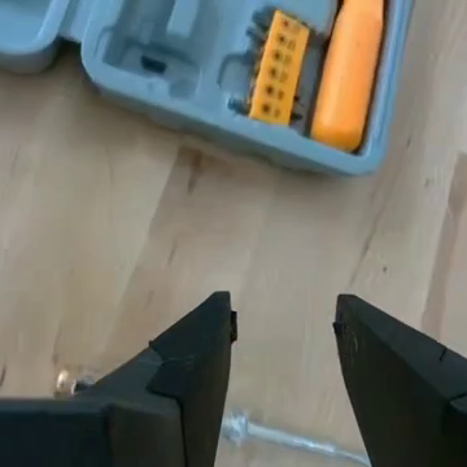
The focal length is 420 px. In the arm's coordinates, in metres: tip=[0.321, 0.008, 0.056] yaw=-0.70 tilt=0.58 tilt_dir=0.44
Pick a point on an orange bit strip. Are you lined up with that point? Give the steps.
Orange bit strip: at (274, 65)
Spot straight below the gripper: (228, 311)
Error right in the picture ~ 0.012 m
Error up in the picture ~ 0.095 m
Picture right, in the arm's axes = (cos(yaw), sin(yaw)) = (cos(-0.70), sin(-0.70)) = (0.765, -0.644)
Picture up, in the arm's axes = (-sin(yaw), cos(yaw)) = (0.644, 0.765)
Move = error right * picture right + error up * picture up = 0.012 * (0.765, -0.644) + 0.095 * (0.644, 0.765) = (0.070, 0.065) m
New position = tip + move = (0.321, 0.008) + (0.070, 0.065) = (0.391, 0.073) m
Length of the move = sqrt(0.070**2 + 0.065**2) = 0.096 m
Lined up (within 0.02 m)? 0.096 >= 0.02, so no
